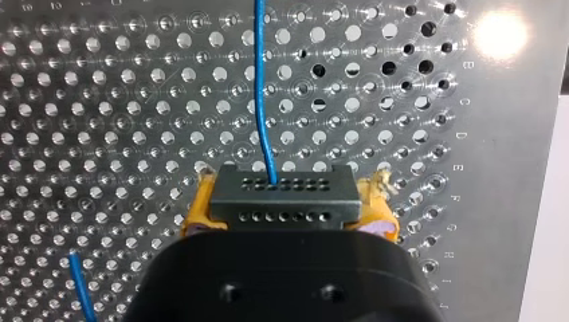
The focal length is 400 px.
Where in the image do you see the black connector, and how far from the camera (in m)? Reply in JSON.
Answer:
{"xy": [282, 201], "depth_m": 0.118}

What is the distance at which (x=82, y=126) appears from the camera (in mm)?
274

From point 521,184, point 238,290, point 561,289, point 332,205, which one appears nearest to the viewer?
point 238,290

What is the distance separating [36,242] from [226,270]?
0.984 feet

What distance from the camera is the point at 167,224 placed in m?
0.290

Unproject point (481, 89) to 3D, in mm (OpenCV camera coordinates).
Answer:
(112, -43, 228)

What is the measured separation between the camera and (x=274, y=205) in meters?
0.118

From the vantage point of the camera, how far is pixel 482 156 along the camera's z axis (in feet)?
0.789

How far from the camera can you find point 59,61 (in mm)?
261

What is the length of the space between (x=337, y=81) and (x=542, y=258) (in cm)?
17.7

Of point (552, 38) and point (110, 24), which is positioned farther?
point (110, 24)

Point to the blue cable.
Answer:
(262,101)

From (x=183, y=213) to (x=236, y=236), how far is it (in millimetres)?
210

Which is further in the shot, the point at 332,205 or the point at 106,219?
the point at 106,219

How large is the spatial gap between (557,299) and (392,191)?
0.138 meters

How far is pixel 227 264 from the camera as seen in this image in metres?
0.079

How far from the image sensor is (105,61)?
0.839 feet

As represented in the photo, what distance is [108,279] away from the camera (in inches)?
12.39

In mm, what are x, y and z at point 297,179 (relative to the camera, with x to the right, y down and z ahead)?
(4, 4, 127)
